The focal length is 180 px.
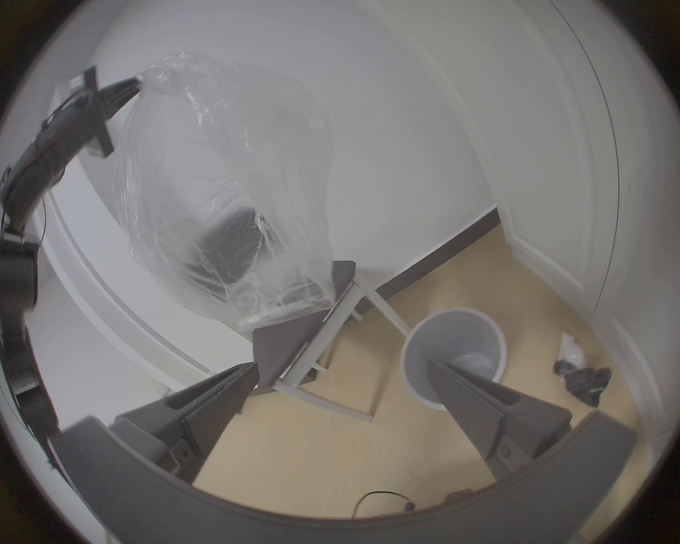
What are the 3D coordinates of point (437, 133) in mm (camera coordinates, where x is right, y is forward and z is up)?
(360, 519, 511)

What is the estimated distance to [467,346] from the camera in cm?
44.2

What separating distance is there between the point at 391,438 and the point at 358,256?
0.705 meters

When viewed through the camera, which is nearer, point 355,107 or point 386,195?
point 355,107

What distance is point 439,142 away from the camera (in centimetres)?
53.7

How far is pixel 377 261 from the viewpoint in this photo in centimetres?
81.8

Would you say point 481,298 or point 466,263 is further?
point 466,263

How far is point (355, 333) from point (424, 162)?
83.6 centimetres

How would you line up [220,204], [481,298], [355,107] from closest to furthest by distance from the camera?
[355,107], [481,298], [220,204]

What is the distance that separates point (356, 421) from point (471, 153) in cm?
112.8

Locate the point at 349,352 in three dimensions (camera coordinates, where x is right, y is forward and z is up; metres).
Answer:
(0.050, 0.855, -0.390)

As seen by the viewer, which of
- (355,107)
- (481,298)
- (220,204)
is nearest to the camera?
(355,107)

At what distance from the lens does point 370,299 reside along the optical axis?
0.510m

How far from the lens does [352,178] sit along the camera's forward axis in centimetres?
63.0

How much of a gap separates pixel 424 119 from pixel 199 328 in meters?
1.256

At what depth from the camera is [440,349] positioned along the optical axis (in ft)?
1.495

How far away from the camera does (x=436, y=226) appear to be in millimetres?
722

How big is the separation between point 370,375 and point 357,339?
0.721 feet

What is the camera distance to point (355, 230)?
74.4cm

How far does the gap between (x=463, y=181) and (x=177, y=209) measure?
1.289 metres

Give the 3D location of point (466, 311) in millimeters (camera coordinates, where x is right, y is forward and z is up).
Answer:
(285, 355, -86)

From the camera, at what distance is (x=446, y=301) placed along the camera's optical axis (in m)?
0.672

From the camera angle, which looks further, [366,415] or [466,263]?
[466,263]
